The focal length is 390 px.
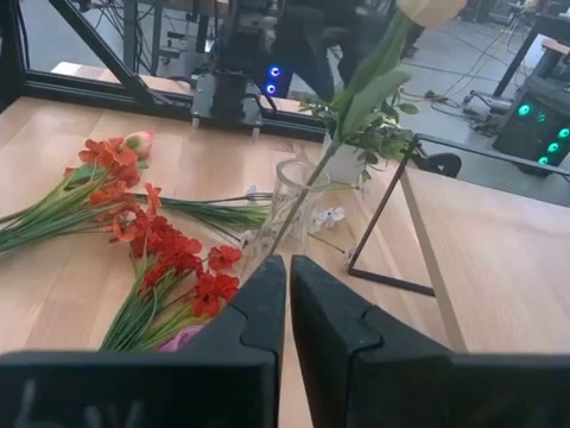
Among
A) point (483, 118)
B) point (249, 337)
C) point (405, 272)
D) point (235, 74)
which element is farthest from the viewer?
point (483, 118)

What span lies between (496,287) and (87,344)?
0.308 meters

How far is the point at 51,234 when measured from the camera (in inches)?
14.33

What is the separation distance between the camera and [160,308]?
0.337m

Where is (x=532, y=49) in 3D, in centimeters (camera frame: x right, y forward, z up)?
(221.7, 365.3, 148.5)

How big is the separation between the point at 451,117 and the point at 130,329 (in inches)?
160.72

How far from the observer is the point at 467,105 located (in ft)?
13.036

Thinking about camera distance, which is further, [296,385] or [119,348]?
[296,385]

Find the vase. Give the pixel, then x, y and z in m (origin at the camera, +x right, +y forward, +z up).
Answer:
(298, 206), at (0.010, 0.312, 0.006)

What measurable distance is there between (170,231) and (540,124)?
3.689 metres

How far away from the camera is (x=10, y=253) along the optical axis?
34.7cm

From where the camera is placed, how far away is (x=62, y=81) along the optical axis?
2.036ft

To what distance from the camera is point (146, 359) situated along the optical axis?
34 millimetres

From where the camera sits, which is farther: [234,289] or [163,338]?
[234,289]

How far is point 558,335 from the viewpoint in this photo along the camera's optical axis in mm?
238

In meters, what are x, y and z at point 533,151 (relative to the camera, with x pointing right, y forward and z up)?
(2.017, 3.317, 0.511)

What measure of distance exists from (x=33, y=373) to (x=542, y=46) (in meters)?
4.434

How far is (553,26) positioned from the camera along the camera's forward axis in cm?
344.5
